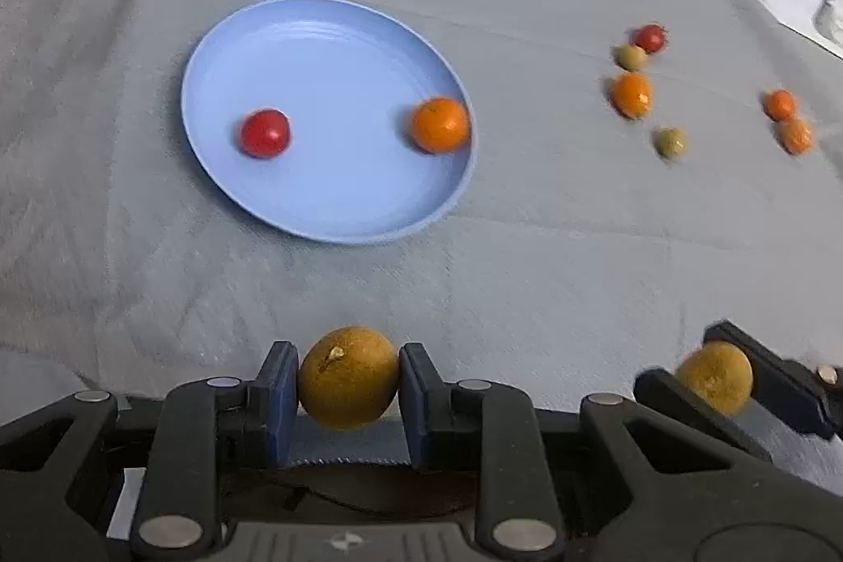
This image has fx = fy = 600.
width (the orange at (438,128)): 39 mm
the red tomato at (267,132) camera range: 357 mm
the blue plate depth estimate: 416 mm
